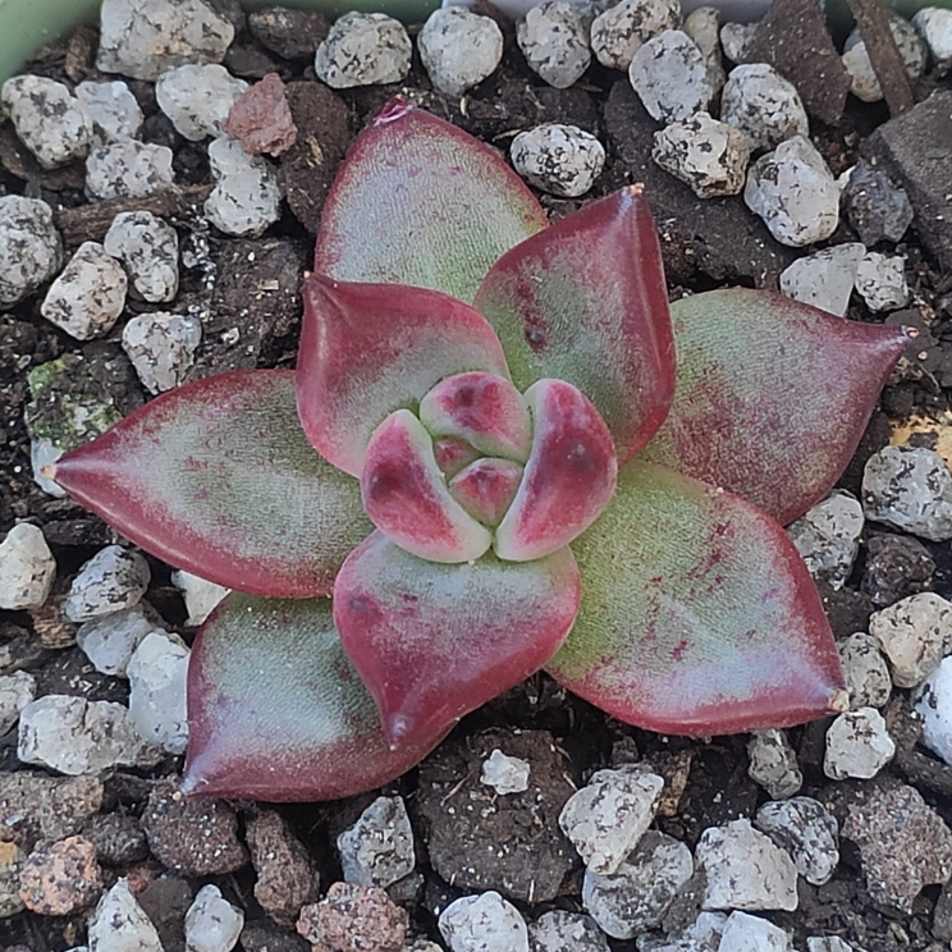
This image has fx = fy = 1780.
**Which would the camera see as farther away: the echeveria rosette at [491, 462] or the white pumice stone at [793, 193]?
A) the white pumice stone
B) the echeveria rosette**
A) the white pumice stone

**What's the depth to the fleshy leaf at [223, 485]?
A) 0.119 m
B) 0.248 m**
A) 0.119 m

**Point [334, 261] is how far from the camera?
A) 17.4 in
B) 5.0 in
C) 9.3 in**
B) 5.0 in

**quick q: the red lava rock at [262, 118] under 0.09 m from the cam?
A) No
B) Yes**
A) No

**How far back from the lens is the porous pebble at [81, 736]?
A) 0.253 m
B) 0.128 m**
B) 0.128 m

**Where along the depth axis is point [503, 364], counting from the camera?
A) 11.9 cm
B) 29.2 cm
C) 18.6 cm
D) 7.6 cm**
A) 11.9 cm

